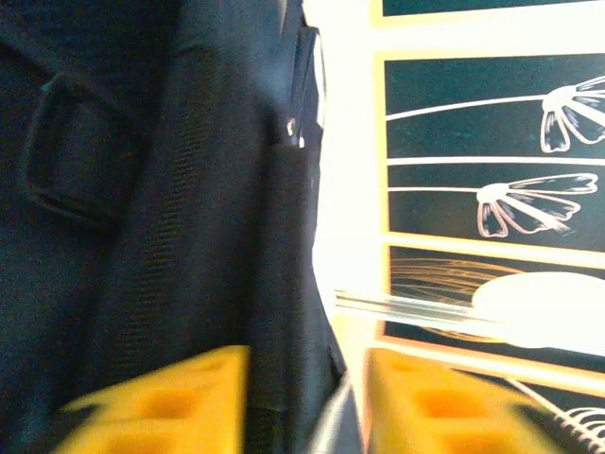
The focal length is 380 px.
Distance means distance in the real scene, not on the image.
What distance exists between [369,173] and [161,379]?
1.523ft

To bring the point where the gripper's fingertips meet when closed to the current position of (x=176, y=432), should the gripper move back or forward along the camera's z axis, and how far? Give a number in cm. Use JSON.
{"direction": "back", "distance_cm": 3.7}

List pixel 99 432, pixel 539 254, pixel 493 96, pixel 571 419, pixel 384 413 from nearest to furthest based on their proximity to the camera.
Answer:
pixel 99 432 → pixel 384 413 → pixel 493 96 → pixel 539 254 → pixel 571 419

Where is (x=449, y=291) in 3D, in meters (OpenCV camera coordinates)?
(0.296, 0.124, 0.742)

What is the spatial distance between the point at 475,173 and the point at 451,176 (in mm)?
28

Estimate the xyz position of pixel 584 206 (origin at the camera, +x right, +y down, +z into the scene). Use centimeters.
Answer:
(35.7, -2.8, 46.5)

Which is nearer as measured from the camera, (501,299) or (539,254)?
(539,254)

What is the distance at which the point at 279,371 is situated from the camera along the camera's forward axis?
0.092 meters

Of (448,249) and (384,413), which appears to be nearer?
(384,413)

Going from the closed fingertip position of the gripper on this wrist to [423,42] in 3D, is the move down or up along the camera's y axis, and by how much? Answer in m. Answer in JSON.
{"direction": "up", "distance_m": 0.208}

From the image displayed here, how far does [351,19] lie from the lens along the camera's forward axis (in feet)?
1.116

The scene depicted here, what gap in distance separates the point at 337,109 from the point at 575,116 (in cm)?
24.0

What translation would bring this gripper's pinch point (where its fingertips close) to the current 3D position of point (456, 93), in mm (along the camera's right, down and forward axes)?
(158, -173, 286)

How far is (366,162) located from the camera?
0.490 meters

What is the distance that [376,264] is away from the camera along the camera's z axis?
0.717 meters

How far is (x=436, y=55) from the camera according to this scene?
35.2 centimetres

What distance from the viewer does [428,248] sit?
24.82 inches

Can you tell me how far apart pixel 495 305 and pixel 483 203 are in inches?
12.92

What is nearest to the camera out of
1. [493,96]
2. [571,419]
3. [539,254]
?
[493,96]

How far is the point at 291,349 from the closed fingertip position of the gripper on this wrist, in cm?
0.5

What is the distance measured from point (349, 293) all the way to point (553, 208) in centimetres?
46.4

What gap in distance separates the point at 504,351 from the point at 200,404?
840mm

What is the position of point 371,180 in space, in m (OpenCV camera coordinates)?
(0.097, -0.068, 0.519)

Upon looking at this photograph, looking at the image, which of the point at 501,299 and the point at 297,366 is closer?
the point at 297,366

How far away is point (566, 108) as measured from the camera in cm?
36.3

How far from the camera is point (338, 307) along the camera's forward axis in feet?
2.799

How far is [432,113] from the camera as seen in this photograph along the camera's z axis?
0.407m
